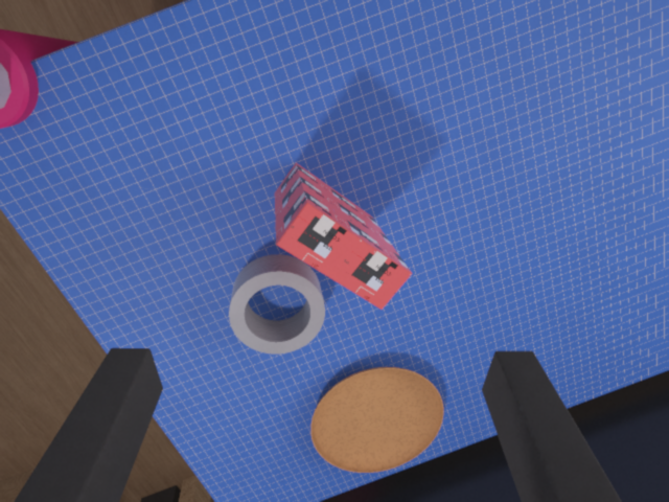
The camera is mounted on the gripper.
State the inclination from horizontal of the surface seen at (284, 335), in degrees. 89
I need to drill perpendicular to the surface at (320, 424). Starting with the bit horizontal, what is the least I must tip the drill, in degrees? 60
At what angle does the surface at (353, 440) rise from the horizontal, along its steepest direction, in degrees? 0
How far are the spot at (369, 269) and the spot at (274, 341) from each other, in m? 0.200
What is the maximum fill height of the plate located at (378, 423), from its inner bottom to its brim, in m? 0.018
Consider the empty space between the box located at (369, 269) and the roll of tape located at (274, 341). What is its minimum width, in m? 0.052
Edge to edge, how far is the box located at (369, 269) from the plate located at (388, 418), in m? 0.177
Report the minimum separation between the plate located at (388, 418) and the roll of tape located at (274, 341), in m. 0.094
